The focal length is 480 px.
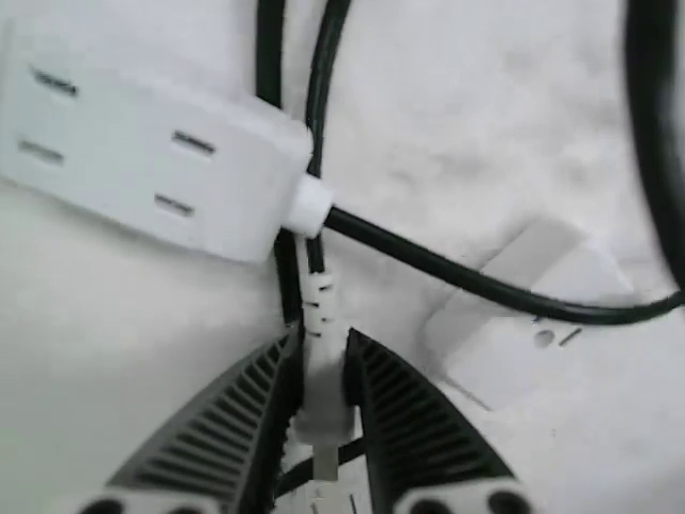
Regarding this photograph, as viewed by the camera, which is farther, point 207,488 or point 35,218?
point 35,218

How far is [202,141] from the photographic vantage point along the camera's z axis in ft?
0.330

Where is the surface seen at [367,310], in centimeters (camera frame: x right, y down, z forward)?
(0.8, 1.6, 14.9)

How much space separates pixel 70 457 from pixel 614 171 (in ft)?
0.637

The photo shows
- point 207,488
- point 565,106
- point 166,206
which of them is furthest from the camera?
point 565,106

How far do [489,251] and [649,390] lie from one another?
97 mm

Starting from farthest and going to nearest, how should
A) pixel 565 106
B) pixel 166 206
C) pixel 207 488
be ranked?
1. pixel 565 106
2. pixel 166 206
3. pixel 207 488

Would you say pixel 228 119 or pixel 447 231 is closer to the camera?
pixel 228 119

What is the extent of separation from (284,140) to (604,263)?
0.289 feet

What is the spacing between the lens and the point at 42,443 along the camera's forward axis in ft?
0.512

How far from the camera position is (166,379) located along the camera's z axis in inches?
6.04

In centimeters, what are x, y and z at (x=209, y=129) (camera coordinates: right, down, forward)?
(-2.7, -2.7, 9.9)

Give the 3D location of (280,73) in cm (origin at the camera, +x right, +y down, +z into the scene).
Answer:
(-1.5, -4.4, 11.4)

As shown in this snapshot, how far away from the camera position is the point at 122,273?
0.134 m

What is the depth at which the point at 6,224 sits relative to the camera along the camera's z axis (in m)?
0.126

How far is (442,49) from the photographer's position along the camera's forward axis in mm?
121

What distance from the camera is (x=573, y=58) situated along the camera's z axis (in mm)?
127

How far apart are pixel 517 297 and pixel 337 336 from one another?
0.047 meters

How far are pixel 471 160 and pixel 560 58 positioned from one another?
0.033m

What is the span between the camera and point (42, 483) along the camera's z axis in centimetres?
16.2

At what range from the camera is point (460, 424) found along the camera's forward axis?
9.5 cm

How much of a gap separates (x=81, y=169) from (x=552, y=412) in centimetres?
17.2
